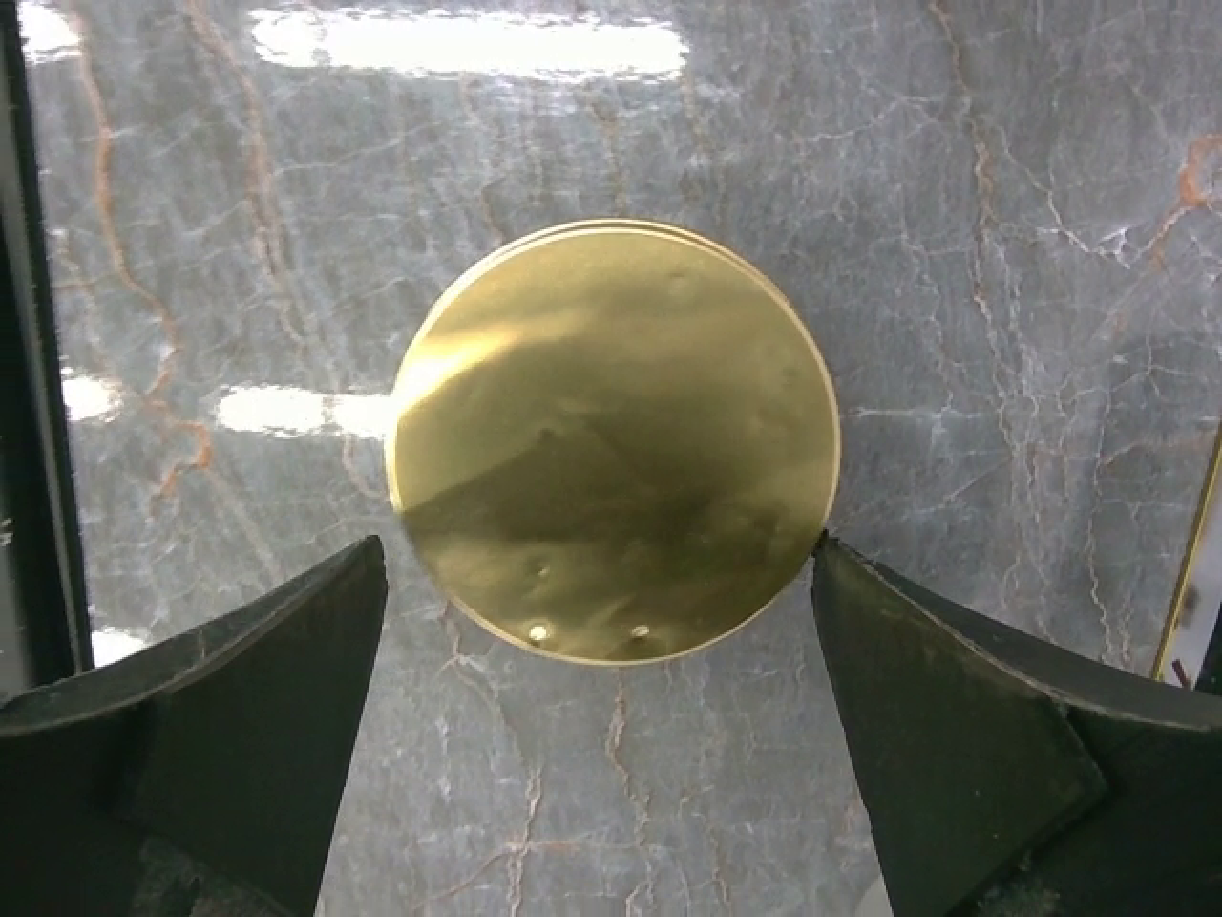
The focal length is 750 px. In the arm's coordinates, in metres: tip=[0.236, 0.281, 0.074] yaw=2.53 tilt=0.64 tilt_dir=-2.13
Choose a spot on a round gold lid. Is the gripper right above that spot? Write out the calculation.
Round gold lid: at (613, 447)
Where the gripper would land: (598, 564)
Error right in the picture: about 0.003 m
Error up in the picture: about 0.025 m
Picture right, in the arm's axes = (cos(yaw), sin(yaw)) = (cos(2.53), sin(2.53)) = (-0.819, 0.574)
Picture up, in the arm's axes = (-sin(yaw), cos(yaw)) = (-0.574, -0.819)
Move = error right * picture right + error up * picture up = 0.003 * (-0.819, 0.574) + 0.025 * (-0.574, -0.819) = (-0.017, -0.019) m
Goal = tip + move = (0.236, 0.281) + (-0.017, -0.019) = (0.219, 0.262) m
Length of the move = sqrt((-0.017)^2 + (-0.019)^2) = 0.025 m
Lined up (within 0.02 m)? 0.025 >= 0.02, so no
